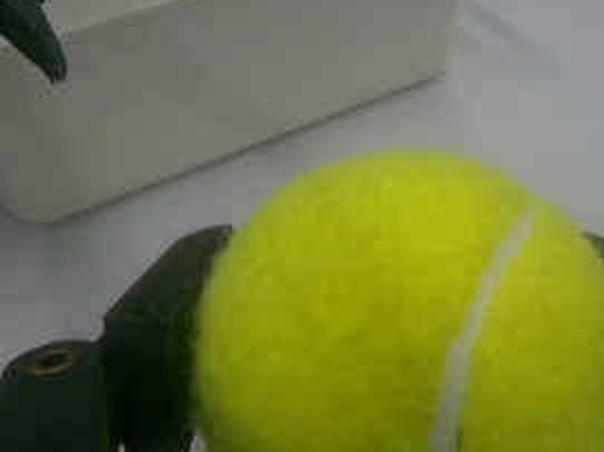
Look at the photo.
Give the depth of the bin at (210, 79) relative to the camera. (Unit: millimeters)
approx. 237 mm

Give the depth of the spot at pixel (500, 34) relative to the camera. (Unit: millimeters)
approx. 331 mm

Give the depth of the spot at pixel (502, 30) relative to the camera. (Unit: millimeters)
approx. 334 mm

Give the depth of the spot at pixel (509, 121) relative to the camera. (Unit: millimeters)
approx. 272 mm

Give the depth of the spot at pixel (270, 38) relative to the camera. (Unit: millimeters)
approx. 234 mm

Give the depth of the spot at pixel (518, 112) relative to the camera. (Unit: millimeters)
approx. 276 mm

